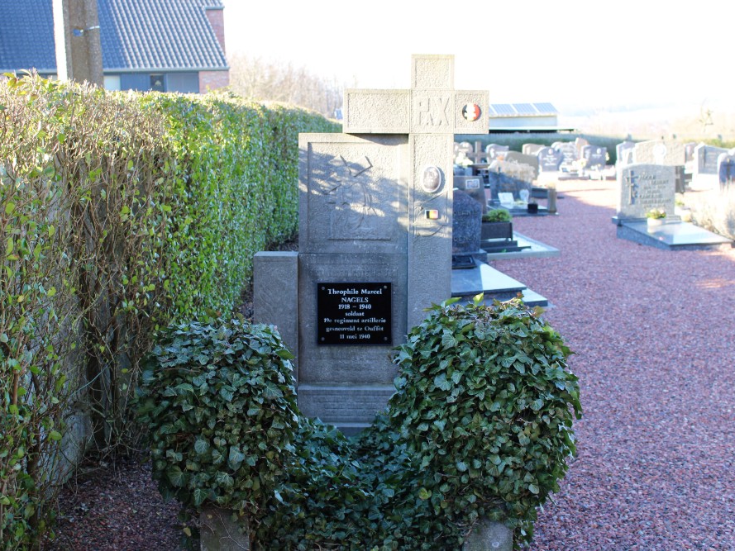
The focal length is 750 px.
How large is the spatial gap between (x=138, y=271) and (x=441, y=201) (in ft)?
7.32

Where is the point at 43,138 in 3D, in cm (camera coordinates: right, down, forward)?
(-146, -62, 336)

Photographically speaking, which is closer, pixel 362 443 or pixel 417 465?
pixel 417 465

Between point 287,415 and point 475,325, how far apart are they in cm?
100

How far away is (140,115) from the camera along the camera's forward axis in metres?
4.70

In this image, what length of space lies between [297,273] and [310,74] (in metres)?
52.0

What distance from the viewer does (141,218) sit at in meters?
4.41

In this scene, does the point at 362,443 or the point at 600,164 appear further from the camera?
the point at 600,164

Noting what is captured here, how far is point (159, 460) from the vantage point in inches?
132

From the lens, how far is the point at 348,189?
5569 millimetres

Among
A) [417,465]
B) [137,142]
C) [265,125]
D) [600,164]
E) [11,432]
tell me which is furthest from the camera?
[600,164]

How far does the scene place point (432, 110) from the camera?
543cm

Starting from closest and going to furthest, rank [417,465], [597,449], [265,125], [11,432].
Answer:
[11,432], [417,465], [597,449], [265,125]

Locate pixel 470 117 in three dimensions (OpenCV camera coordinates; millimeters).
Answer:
(747, -1142, 5435)

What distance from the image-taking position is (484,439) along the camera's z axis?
3.43 meters

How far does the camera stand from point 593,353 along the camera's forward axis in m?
7.85

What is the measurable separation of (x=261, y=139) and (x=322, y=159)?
439 centimetres

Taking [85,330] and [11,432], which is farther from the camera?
[85,330]

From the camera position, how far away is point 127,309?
438cm

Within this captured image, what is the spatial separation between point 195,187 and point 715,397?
4.75 meters

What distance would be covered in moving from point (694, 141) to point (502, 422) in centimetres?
3910

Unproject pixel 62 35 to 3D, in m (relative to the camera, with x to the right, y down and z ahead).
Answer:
(-3.96, -3.12, 9.66)

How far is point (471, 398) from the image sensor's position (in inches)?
137
